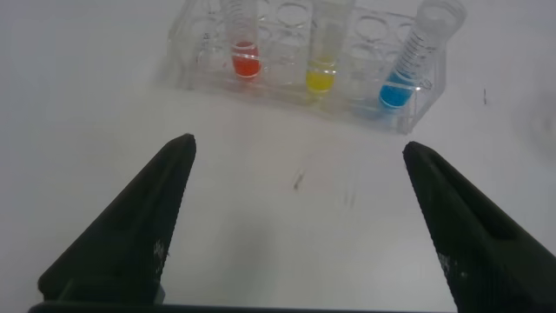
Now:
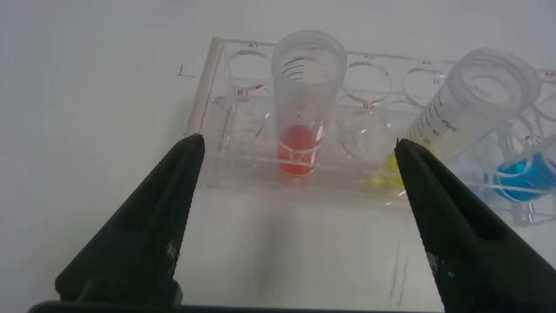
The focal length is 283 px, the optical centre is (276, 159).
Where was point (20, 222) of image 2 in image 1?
[56, 105]
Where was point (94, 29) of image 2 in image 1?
out of view
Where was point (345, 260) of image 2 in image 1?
[273, 144]
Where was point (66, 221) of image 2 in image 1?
[87, 107]
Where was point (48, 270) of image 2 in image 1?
[72, 135]
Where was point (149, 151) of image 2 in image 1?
[150, 69]
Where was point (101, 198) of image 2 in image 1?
[112, 95]
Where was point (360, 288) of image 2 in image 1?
[280, 161]
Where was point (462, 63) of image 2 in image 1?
out of view
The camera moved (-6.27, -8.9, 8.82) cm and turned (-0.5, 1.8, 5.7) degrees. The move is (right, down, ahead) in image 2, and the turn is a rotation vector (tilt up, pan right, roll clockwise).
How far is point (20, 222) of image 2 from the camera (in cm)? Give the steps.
Same point in image 1: (56, 105)
Lens distortion: small
Corrected for the turn = (56, 105) rotated by (0.5, -1.8, -5.7) degrees = (36, 124)
Disparity in y = 124 - 222 = -98 px
Pixels from centre = 124 - 159 = -35 px
Depth = (focal length * move down - pixels from centre * move ahead) / disparity = (283 * (-8.9) - (-35) * 8.82) / (-98) = (-2518.7 - (-308.7)) / (-98) = -2210 / (-98) = 22.6 cm
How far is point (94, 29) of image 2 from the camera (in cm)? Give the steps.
Same point in image 1: out of view, so can't triangulate
Estimated depth: about 30.1 cm
